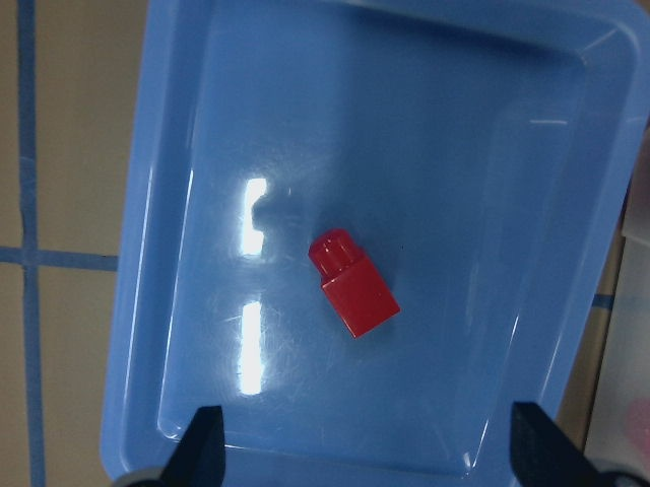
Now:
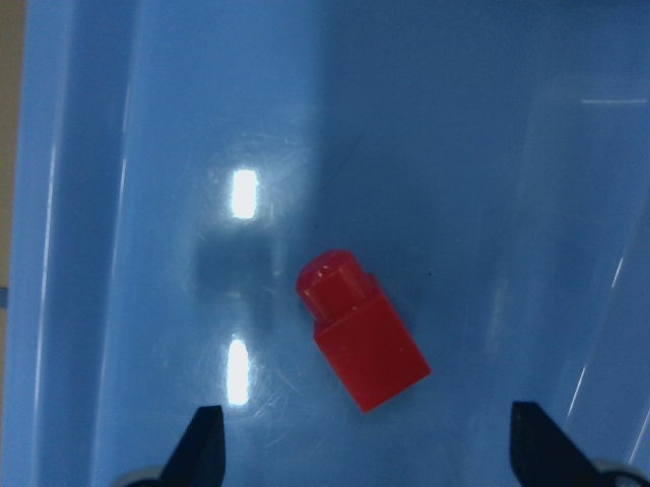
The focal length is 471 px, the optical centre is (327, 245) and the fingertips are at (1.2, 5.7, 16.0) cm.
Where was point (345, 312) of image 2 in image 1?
[341, 270]
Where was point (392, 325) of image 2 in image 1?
[373, 278]
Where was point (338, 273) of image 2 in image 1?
[337, 243]
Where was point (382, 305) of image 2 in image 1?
[366, 265]
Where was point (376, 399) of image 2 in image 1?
[363, 328]
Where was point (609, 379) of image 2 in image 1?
[534, 323]
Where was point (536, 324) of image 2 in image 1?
[481, 284]
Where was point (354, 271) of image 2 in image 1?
[348, 242]
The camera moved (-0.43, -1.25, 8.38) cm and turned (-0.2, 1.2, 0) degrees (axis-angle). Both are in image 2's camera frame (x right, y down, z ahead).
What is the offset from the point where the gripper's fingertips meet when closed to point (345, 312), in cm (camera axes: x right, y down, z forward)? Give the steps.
Same point in image 1: (341, 270)
Lens distortion: small
Corrected for the turn = (341, 270) rotated by (0.2, -1.2, 0) degrees = (331, 268)
Shift in y = 268 - 312 = -44 px
Pixels from centre = 268 - 245 = 23 px
Depth = (focal length × move down - pixels from centre × move ahead) / shift = (471 × (-1.25) - 23 × 8.38) / (-44) = (-588.75 - 192.74) / (-44) = -781.49 / (-44) = 17.8 cm
Right of the camera = (x - centre x) × depth / focal length = (345 - 327) × 17.8 / 471 = 0.7 cm
Down from the camera = (y - centre y) × depth / focal length = (312 - 245) × 17.8 / 471 = 2.5 cm
From the fingertips = (right, down, depth) - fingertips = (0.7, 2.5, 17.8) - (1.2, 5.7, 16.0) = (-0.5, -3.2, 1.8) cm
Between the fingers? no
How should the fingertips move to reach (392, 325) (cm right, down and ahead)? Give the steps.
Same point in image 1: (373, 278)
Lens distortion: small
Corrected for the turn = (373, 278) rotated by (0.2, -1.2, 0) degrees = (363, 276)
Shift in y = 276 - 325 = -49 px
Pixels from centre = 276 - 245 = 31 px
Depth = (focal length × move down - pixels from centre × move ahead) / shift = (471 × (-1.25) - 31 × 8.38) / (-49) = (-588.75 - 259.78) / (-49) = -848.53 / (-49) = 17.3 cm
Right of the camera = (x - centre x) × depth / focal length = (392 - 327) × 17.3 / 471 = 2.4 cm
Down from the camera = (y - centre y) × depth / focal length = (325 - 245) × 17.3 / 471 = 2.9 cm
From the fingertips = (right, down, depth) - fingertips = (2.4, 2.9, 17.3) - (1.2, 5.7, 16.0) = (1.2, -2.8, 1.3) cm
Between the fingers? no
